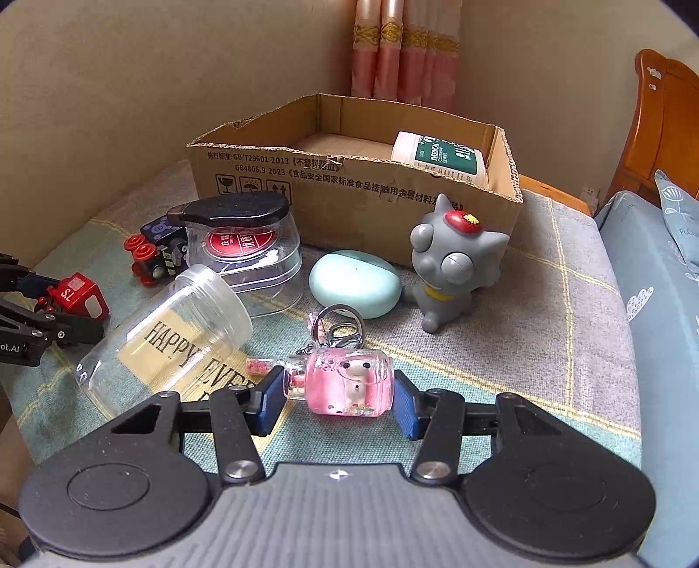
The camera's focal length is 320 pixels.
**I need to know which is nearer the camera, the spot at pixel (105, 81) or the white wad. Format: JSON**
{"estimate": null}

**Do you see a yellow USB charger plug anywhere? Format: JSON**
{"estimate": false}

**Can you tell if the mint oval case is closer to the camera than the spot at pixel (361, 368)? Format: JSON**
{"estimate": false}

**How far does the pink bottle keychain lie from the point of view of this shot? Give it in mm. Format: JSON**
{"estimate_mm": 127}

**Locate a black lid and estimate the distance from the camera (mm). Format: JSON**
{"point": [234, 210], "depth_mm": 199}

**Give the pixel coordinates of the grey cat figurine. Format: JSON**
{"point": [455, 262]}

